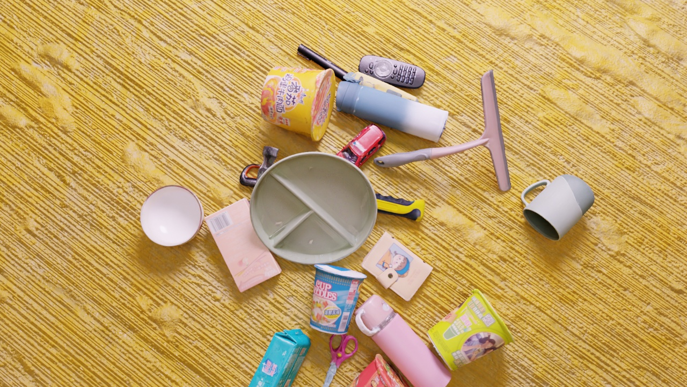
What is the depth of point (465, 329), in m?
0.825
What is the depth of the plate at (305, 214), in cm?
89.3
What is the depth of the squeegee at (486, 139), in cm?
92.9
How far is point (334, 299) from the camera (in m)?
0.845
